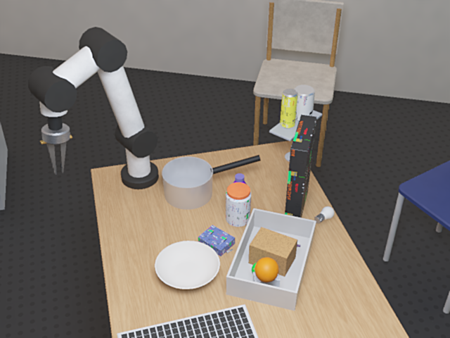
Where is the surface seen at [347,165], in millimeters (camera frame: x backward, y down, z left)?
(-3610, -23, -729)

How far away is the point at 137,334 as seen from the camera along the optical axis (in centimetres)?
161.0

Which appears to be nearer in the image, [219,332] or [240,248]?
[219,332]

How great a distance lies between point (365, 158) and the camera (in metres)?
3.661

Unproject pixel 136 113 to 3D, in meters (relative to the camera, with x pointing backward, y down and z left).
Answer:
(-1.953, -0.180, 0.284)

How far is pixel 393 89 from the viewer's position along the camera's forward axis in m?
4.194

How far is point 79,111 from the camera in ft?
13.291

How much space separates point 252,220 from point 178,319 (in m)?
0.413

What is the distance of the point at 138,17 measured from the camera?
426.9 cm

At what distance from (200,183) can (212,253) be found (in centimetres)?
37.0

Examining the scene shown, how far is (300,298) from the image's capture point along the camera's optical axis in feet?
5.681

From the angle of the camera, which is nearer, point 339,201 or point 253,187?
point 253,187

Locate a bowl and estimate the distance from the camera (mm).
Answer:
(187,265), 1826 mm

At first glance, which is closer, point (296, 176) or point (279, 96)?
point (296, 176)

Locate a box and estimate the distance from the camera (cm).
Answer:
(300,166), 181.3 cm

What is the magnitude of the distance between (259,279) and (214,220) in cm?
35.4

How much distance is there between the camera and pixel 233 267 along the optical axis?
5.701 ft

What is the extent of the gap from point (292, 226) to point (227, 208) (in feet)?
0.696

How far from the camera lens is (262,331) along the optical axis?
1.643m
